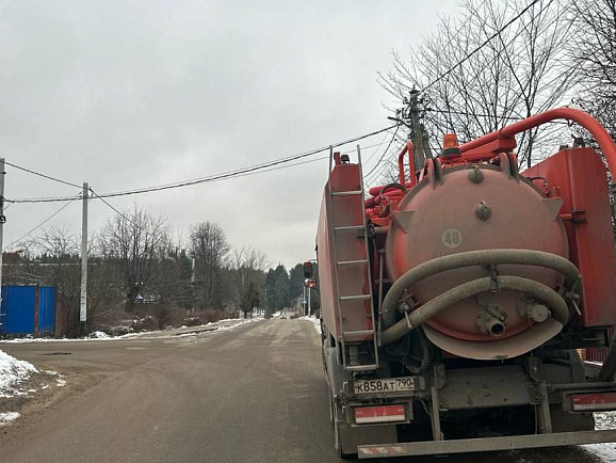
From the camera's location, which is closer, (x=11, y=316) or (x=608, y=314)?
(x=608, y=314)

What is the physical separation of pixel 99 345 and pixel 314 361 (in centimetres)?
1103

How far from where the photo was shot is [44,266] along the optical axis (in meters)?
39.6

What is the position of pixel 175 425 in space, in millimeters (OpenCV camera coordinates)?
(-1831, 2670, 8026)

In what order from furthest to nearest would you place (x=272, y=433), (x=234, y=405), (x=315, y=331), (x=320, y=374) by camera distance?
1. (x=315, y=331)
2. (x=320, y=374)
3. (x=234, y=405)
4. (x=272, y=433)

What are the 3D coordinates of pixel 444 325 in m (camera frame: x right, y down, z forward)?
(1.16, 0.80, 4.93)

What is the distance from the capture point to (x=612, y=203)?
5.50 m

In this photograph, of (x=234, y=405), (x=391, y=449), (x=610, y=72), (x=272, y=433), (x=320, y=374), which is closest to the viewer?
(x=391, y=449)

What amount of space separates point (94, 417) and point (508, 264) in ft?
22.1

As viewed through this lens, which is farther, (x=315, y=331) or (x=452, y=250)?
(x=315, y=331)

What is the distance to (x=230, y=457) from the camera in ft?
20.8

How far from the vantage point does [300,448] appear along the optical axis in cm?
668

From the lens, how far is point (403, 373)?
18.3ft

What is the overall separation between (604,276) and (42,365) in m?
14.4

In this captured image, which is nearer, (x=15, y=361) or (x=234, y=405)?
(x=234, y=405)

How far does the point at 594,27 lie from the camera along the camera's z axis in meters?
8.46

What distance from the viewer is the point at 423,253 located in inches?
193

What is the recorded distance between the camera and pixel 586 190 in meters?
5.17

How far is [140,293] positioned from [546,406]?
42188 millimetres

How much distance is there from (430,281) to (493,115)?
11.0m

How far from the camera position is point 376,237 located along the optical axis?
5.40m

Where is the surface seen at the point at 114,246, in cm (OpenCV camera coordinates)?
(-1501, 121, 4521)

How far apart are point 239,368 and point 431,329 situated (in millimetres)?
10496
